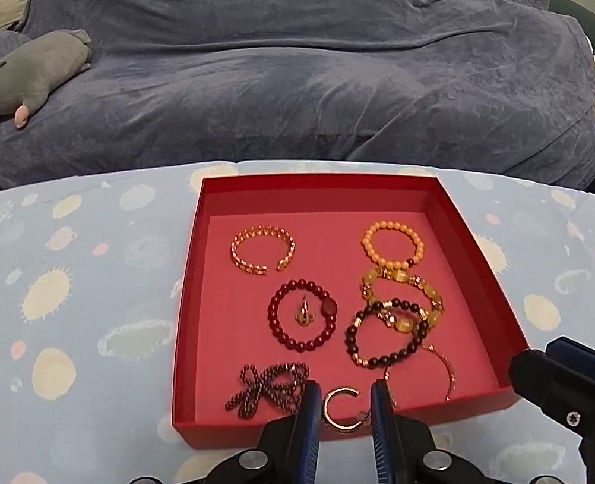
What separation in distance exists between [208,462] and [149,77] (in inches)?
38.46

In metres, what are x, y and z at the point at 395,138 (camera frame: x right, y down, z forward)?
(0.233, -0.260, 0.858)

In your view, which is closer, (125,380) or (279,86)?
(125,380)

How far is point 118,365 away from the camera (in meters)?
0.250

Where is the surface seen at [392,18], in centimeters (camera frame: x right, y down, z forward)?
(28.7, -76.8, 104.0)

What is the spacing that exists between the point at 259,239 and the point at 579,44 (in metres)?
1.478

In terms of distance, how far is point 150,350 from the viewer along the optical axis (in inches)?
10.29

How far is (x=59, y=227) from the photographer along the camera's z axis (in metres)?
0.368

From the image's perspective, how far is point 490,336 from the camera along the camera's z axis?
0.261m

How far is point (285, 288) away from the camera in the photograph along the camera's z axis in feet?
0.998

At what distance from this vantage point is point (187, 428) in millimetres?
177

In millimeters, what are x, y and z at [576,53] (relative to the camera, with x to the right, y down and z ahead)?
(999, -772, 946)

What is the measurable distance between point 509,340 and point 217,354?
22.4 cm

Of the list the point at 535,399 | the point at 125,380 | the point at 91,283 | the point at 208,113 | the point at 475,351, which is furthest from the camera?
the point at 208,113

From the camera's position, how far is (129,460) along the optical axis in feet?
0.646

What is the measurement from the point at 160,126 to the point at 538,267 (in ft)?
2.608

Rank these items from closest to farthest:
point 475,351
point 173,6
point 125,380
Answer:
point 125,380
point 475,351
point 173,6

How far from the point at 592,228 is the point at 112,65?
133.1 cm

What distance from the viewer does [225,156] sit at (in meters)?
0.845

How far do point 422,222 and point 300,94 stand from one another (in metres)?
0.557

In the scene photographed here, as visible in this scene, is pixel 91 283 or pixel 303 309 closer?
pixel 303 309

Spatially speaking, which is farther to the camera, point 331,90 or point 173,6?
point 173,6

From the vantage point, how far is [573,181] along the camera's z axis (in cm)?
94.0
